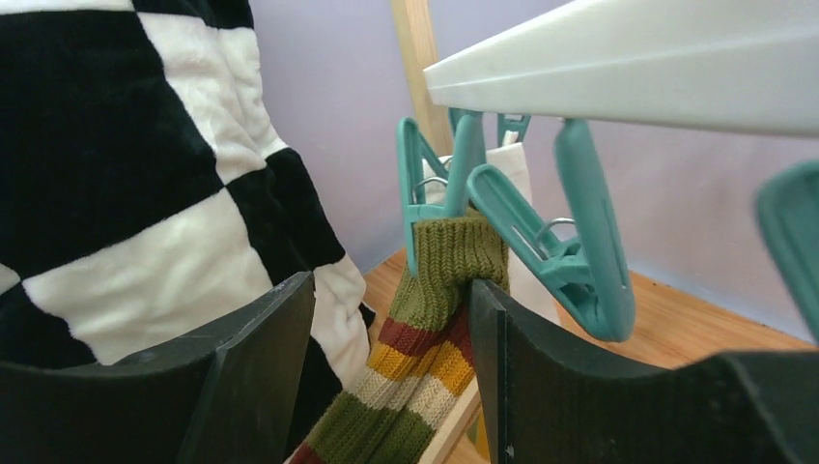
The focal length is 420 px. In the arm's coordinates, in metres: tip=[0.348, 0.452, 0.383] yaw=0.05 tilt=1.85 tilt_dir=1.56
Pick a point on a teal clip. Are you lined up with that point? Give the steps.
Teal clip: at (576, 270)
Spot straight below the gripper: (392, 296)
Offset right in the image ≈ 0.061 m
Offset up in the image ≈ -0.012 m (measured parallel to the ground, though from here the point appears above the landing spot)
Image right, in the arm's axes = (cos(yaw), sin(yaw)) = (cos(0.05), sin(0.05)) = (0.999, 0.050)
Image up, in the arm's axes = (-sin(yaw), cos(yaw)) = (-0.050, 0.999)
Move = offset right · image right + offset up · image up = 0.061 · (0.999, 0.050) + (-0.012) · (-0.050, 0.999) = (0.062, -0.009) m
Goal = tip + move = (0.348, 0.452) + (0.062, -0.009) = (0.410, 0.443) m
Distance to move = √(0.062² + (-0.009)²) = 0.063 m
Lined up (within 0.02 m)? 0.063 ≥ 0.02, so no
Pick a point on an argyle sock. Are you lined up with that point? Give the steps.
Argyle sock: at (393, 386)
Spot straight below the gripper: (392, 296)
Offset right in the image ≈ -0.002 m
Offset up in the image ≈ -0.027 m
Image right, in the arm's axes = (cos(yaw), sin(yaw)) = (cos(0.05), sin(0.05)) = (0.999, 0.050)
Image up, in the arm's axes = (-sin(yaw), cos(yaw)) = (-0.050, 0.999)
Move = offset right · image right + offset up · image up = -0.002 · (0.999, 0.050) + (-0.027) · (-0.050, 0.999) = (-0.001, -0.027) m
Goal = tip + move = (0.348, 0.452) + (-0.001, -0.027) = (0.347, 0.425) m
Distance to move = √((-0.001)² + (-0.027)²) = 0.027 m
Lined up (within 0.02 m)? 0.027 ≥ 0.02, so no
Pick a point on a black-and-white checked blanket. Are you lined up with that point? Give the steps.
Black-and-white checked blanket: at (163, 217)
Spot straight below the gripper: (392, 296)
Offset right in the image ≈ -0.187 m
Offset up in the image ≈ 0.154 m
Image right, in the arm's axes = (cos(yaw), sin(yaw)) = (cos(0.05), sin(0.05)) = (0.999, 0.050)
Image up, in the arm's axes = (-sin(yaw), cos(yaw)) = (-0.050, 0.999)
Move = offset right · image right + offset up · image up = -0.187 · (0.999, 0.050) + 0.154 · (-0.050, 0.999) = (-0.195, 0.144) m
Goal = tip + move = (0.348, 0.452) + (-0.195, 0.144) = (0.153, 0.596) m
Distance to move = √((-0.195)² + 0.144²) = 0.242 m
Lined up (within 0.02 m)? 0.242 ≥ 0.02, so no
